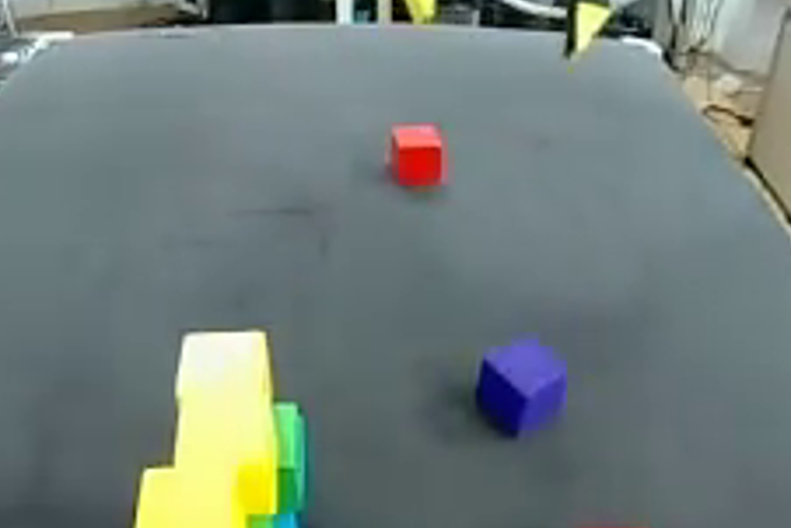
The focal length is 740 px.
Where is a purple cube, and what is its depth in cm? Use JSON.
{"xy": [523, 382], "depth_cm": 33.1}
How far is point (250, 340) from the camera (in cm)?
26.6
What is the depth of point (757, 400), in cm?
35.6
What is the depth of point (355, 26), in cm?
73.4
